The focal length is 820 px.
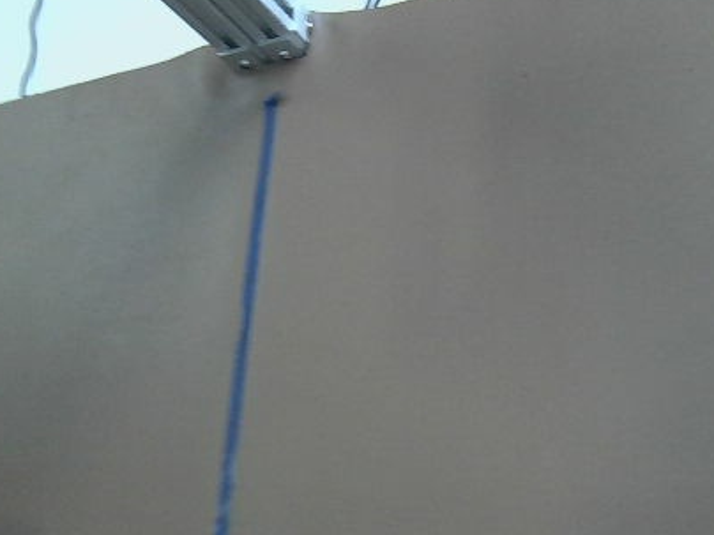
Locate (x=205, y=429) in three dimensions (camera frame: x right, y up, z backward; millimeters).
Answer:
(-96, -105, -530)

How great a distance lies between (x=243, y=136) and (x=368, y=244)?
0.475 feet

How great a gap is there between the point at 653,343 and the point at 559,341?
5.0 centimetres

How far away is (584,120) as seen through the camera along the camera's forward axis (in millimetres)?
474

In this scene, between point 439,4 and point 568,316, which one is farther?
point 439,4

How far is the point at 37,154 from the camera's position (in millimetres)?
707

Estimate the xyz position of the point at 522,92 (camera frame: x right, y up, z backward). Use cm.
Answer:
(10.1, 10.7, -50.1)

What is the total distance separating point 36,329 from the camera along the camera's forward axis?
25.11 inches

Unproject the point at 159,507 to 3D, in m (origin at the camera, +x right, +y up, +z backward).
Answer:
(-0.125, -0.153, -0.526)

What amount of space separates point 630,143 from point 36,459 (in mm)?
453

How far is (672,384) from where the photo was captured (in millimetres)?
399

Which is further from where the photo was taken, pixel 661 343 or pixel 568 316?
pixel 568 316

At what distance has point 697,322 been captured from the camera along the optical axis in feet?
1.325

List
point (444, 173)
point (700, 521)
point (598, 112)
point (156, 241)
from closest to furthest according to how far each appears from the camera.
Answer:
1. point (700, 521)
2. point (598, 112)
3. point (444, 173)
4. point (156, 241)

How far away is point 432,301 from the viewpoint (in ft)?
1.582

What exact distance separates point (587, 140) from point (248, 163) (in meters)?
0.243

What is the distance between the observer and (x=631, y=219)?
1.441ft

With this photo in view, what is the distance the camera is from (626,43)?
18.79 inches

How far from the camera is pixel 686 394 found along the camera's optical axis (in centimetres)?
39.4

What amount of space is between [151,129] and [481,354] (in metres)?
0.337

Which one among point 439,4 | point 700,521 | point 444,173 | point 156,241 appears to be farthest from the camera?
point 156,241

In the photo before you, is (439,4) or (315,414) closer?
(315,414)

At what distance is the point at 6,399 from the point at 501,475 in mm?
392
